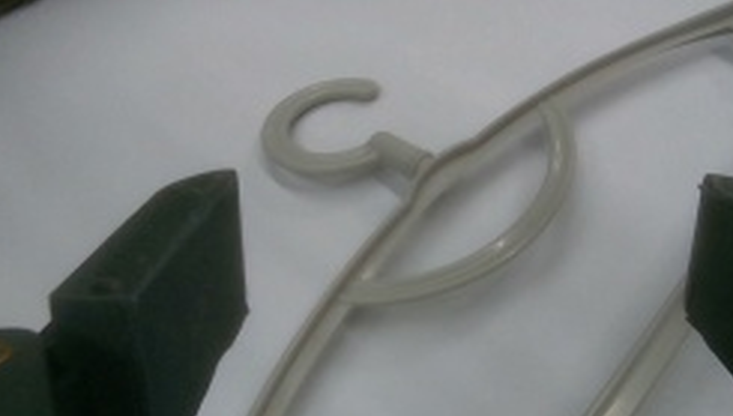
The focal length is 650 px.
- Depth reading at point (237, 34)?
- 338 millimeters
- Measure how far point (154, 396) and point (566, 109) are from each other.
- 227 millimeters
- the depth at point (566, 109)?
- 264 millimeters
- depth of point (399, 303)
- 231 millimeters
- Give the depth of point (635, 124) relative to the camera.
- 267 millimeters
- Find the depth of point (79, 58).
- 341 millimeters
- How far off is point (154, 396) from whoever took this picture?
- 73 millimeters
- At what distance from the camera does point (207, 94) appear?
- 312 millimeters
